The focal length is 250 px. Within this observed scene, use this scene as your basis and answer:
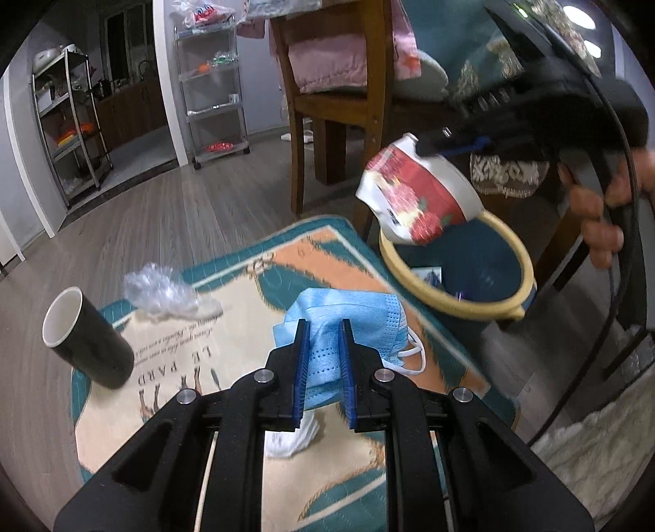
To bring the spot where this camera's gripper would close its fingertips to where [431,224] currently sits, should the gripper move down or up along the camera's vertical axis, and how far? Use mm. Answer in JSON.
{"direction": "up", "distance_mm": 66}

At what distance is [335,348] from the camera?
0.400 ft

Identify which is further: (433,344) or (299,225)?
(299,225)

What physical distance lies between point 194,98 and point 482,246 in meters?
1.56

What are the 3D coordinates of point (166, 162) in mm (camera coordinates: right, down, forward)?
(-1122, -748, 1411)

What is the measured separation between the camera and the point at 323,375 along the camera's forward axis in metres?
0.11

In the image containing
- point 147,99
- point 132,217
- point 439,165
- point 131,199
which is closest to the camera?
point 439,165

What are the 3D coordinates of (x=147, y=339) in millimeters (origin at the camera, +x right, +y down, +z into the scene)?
(-233, 95, 263)

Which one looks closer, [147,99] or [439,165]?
[439,165]

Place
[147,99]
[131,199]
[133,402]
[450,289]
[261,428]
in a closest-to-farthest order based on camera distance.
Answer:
[261,428] → [133,402] → [450,289] → [131,199] → [147,99]

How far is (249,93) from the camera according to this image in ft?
4.07

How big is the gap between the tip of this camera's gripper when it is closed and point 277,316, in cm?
17.7

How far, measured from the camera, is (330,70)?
16.00 inches

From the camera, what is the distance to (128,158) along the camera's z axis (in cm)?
171.5

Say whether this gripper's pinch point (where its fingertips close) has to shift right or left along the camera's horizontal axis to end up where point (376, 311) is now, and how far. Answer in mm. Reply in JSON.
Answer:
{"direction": "right", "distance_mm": 29}

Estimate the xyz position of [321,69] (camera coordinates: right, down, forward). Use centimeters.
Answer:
(-0.6, -42.8, 42.1)

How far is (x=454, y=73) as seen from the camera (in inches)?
14.57

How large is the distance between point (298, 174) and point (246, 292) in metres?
0.54

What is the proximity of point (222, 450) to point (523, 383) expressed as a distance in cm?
64.2

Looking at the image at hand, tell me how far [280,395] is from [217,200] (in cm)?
102.3

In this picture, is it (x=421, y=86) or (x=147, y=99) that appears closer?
(x=421, y=86)

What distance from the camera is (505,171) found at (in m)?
0.35

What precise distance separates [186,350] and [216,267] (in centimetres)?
13.4

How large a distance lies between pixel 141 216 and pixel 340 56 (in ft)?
3.43

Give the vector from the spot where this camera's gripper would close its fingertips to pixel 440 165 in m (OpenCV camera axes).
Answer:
(0.089, -0.113, 0.036)

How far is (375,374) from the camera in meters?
0.08

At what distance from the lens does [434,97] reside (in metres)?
0.42
